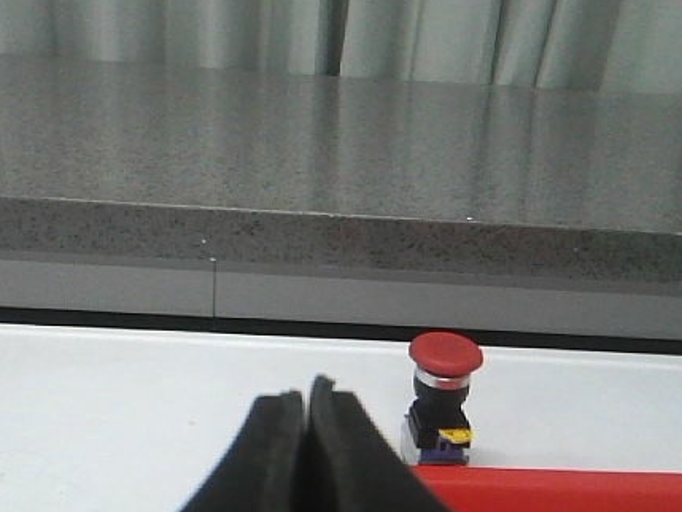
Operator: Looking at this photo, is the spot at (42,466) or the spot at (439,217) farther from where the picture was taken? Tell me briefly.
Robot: The spot at (439,217).
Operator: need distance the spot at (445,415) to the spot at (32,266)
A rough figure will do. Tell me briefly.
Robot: About 13 in.
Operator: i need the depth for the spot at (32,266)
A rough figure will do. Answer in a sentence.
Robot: I'd estimate 22 in.
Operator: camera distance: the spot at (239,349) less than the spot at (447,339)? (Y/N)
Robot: N.
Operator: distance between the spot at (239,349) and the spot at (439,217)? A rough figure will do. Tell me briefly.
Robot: Roughly 7 in.
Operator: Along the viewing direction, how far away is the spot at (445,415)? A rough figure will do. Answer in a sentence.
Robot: It's about 16 in away.
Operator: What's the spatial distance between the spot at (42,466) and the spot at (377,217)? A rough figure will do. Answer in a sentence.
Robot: It's about 10 in.
